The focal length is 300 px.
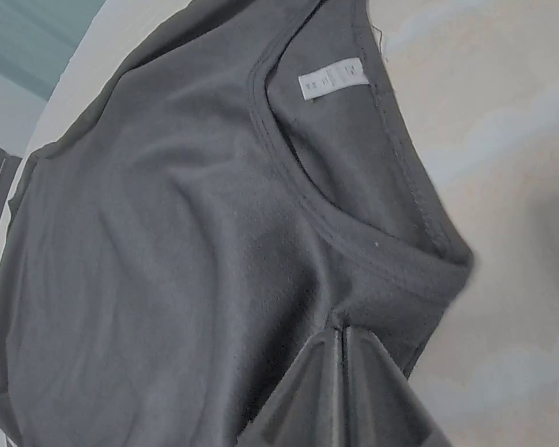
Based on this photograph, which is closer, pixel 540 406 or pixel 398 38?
pixel 540 406

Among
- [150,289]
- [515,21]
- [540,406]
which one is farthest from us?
[150,289]

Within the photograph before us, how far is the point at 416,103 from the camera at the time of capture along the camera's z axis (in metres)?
0.110

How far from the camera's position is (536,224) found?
75 millimetres

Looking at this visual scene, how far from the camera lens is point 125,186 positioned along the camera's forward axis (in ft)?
0.736

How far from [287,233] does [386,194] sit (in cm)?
4.2

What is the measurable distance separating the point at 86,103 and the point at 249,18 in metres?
0.346

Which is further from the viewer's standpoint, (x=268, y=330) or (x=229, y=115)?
(x=229, y=115)

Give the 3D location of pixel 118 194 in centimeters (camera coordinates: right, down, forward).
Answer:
(-12.7, -2.0, 22.6)

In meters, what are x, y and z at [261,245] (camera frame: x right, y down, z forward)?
(-0.007, 0.009, 0.123)

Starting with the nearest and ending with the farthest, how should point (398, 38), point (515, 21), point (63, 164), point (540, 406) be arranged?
point (540, 406) < point (515, 21) < point (398, 38) < point (63, 164)

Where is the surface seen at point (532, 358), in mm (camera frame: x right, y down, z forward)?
(74, 45, 68)

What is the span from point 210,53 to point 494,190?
0.212 metres

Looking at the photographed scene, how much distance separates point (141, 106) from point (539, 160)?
0.283 m

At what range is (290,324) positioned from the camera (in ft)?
0.377

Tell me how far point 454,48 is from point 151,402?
236 mm

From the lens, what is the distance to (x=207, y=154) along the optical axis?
6.85 inches

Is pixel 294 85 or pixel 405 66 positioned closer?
pixel 405 66

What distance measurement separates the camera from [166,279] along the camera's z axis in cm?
16.0

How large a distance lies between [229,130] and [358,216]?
0.320 ft

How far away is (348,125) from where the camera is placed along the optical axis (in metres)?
0.117

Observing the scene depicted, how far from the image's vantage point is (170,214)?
0.586 ft

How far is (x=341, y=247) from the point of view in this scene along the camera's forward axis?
10.6 centimetres
